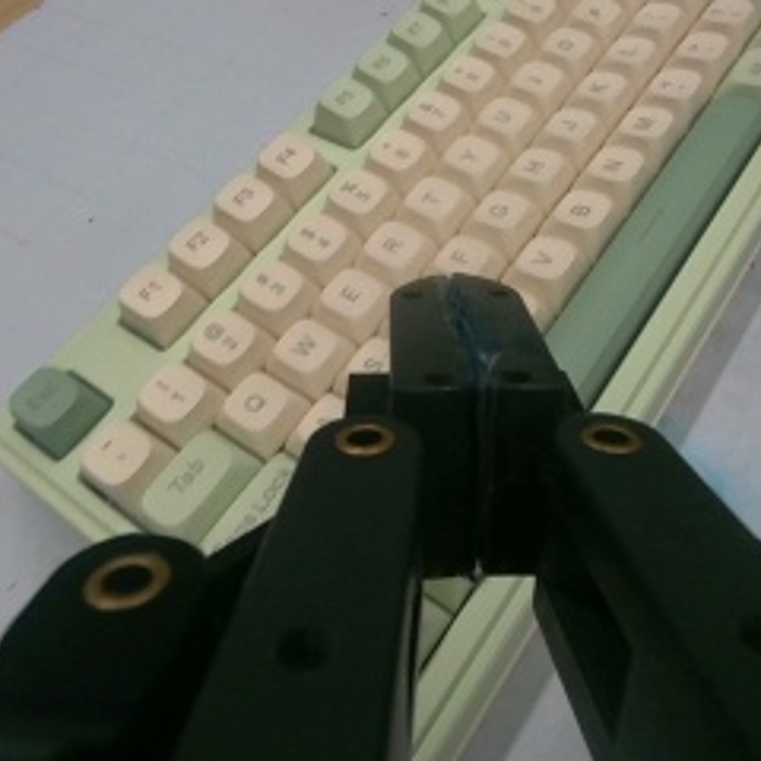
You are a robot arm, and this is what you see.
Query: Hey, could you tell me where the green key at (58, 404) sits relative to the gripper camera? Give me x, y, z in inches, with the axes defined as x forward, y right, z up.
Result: (6.6, -3.4, -0.2)
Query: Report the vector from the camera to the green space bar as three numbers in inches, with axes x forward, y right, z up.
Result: (6.4, 1.7, 0.4)
